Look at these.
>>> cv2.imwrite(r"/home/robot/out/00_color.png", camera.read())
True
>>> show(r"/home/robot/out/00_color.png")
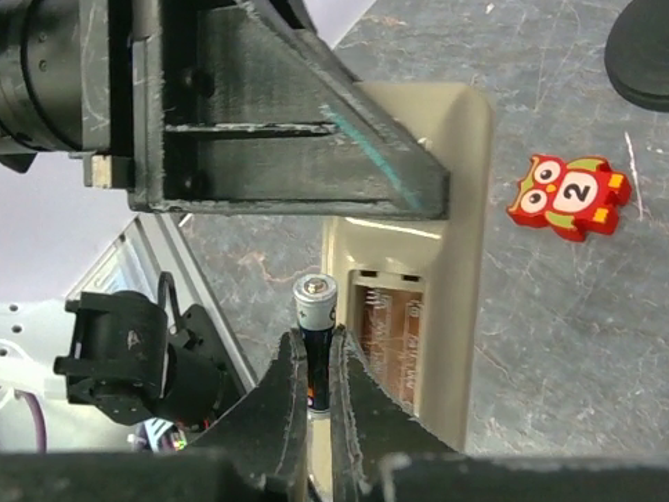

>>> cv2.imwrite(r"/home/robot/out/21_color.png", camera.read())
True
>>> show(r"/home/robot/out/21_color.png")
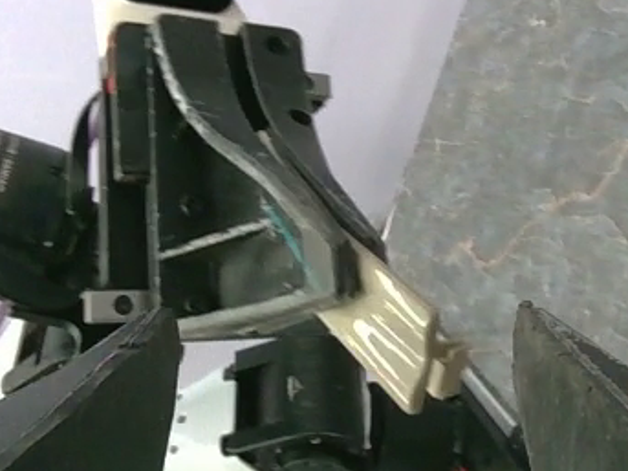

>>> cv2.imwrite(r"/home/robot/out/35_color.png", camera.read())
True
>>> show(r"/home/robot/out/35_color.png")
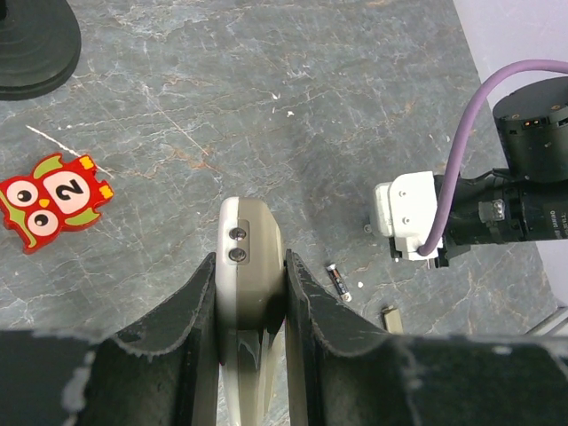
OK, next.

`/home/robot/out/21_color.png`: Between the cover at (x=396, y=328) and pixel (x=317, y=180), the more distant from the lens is pixel (x=317, y=180).
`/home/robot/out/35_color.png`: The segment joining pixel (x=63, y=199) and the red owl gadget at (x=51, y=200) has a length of 0.3 inches.
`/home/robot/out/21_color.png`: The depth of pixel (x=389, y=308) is 6.5 inches.
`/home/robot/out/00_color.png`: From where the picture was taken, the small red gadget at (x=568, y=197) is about 15.6 inches away.
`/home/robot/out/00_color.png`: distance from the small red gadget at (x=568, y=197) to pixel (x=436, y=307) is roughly 10.4 inches
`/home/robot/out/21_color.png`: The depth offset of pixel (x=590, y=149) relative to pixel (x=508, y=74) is -4.4 inches.
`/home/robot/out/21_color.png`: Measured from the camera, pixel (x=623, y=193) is 16.6 inches away.
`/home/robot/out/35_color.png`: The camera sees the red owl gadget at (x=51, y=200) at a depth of 9.7 inches.
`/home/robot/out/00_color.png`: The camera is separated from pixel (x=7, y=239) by 27.5 inches.
